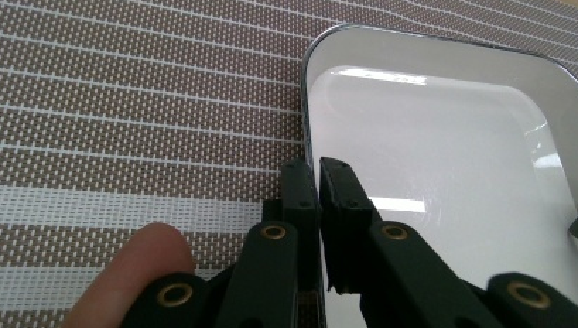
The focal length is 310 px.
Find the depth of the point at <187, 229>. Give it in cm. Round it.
About 10 centimetres
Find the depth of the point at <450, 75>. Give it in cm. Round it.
About 15 centimetres
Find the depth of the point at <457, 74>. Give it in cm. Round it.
About 15 centimetres
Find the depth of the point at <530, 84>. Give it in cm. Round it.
About 16 centimetres
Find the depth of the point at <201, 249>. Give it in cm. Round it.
About 10 centimetres
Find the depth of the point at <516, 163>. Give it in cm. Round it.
About 15 centimetres
